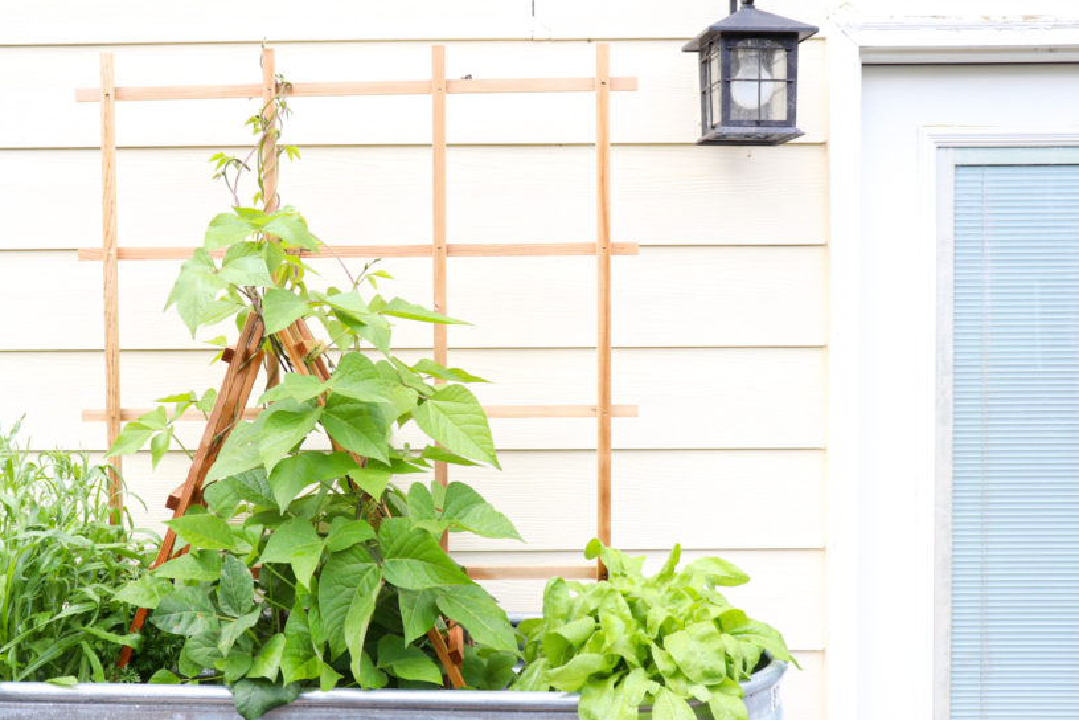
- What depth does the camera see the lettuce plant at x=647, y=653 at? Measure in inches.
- ~65.7 in
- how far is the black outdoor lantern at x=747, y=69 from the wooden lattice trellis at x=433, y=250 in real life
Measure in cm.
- ~54.2 cm
